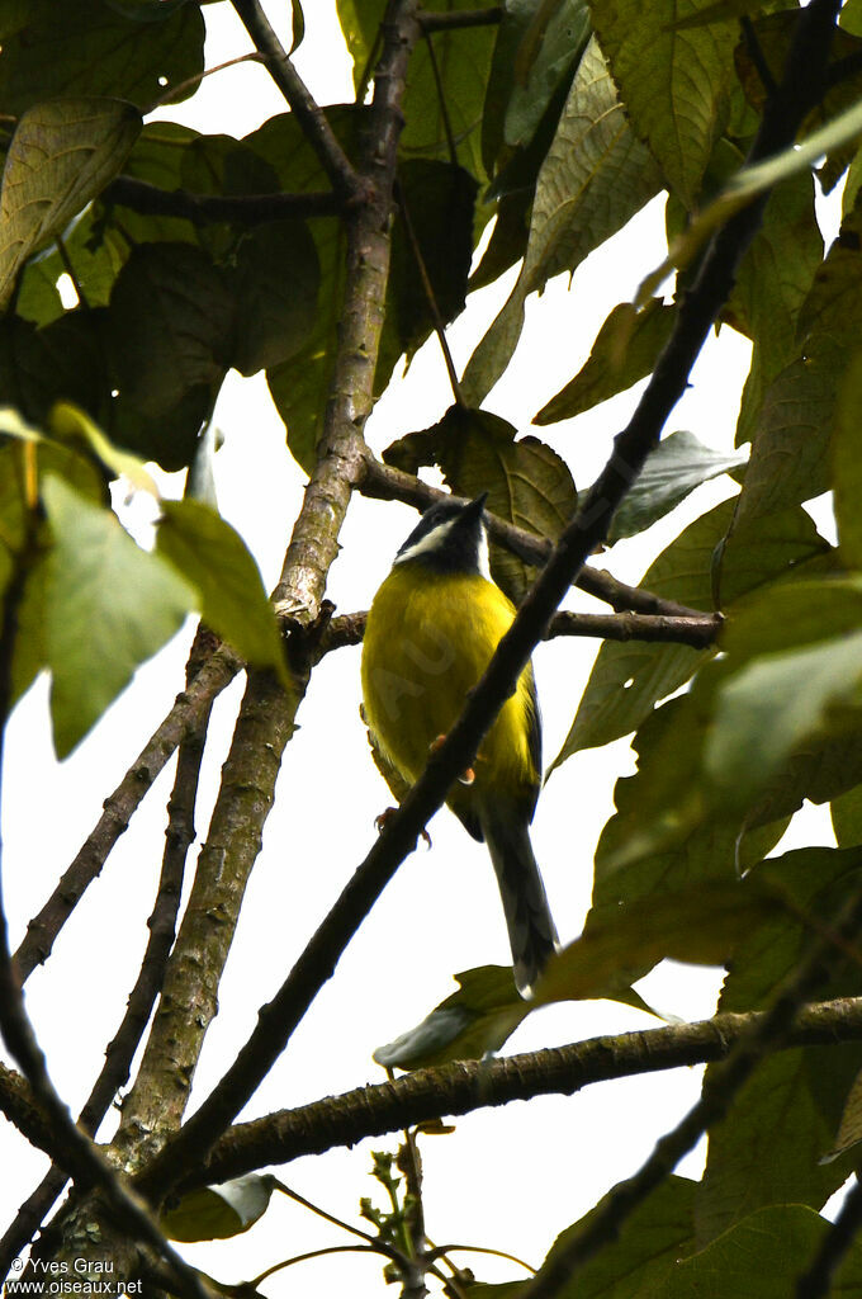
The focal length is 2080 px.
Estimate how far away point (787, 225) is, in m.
0.464
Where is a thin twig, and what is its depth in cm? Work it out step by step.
Position in the image: (516, 541)
Edges: (365, 471), (697, 615)
Span in the image = sqrt((697 - 365)**2 + (615 - 471)**2) = 362 px
True span ~ 8.5 cm
Depth = focal length * true span / span in the image = 2080 * 8.5 / 362 = 48.8 cm
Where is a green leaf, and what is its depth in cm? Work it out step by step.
Position in the image: (572, 206)
Edges: (478, 402), (610, 75)
Span in the image = sqrt((610 - 478)**2 + (402 - 75)**2) = 353 px
True span ~ 7.7 cm
Depth = focal length * true span / span in the image = 2080 * 7.7 / 353 = 45.4 cm
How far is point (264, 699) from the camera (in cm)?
42.5
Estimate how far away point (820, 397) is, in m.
0.414
